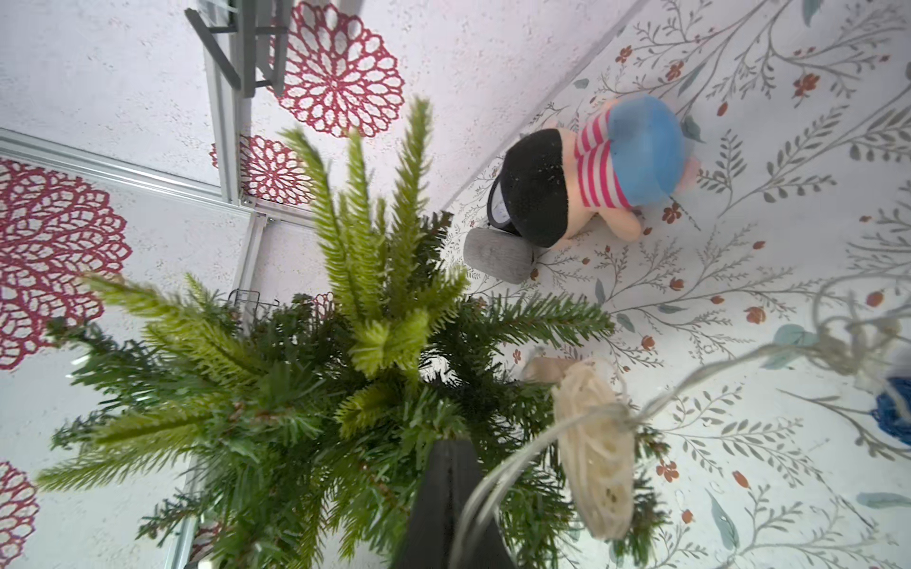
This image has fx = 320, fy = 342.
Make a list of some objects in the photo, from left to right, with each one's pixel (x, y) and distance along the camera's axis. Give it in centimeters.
gray metal bracket: [261, 27]; 30.0 cm
green artificial pine branch: [301, 426]; 15.7 cm
gray fabric object: [506, 257]; 43.5 cm
doll with blue pants: [630, 154]; 25.8 cm

